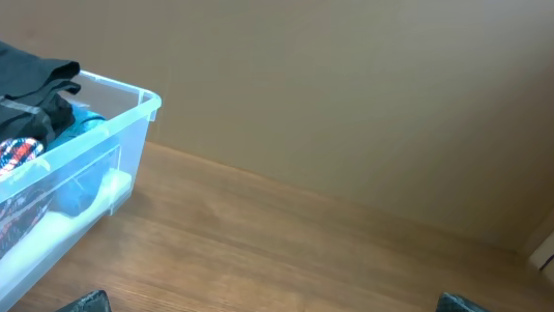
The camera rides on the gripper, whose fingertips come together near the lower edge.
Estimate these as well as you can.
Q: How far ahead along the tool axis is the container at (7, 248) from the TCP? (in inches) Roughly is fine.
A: 5
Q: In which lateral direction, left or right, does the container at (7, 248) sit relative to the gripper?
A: left
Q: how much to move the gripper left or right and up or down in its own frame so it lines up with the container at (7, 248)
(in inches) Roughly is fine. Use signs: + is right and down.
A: [-8, 3]
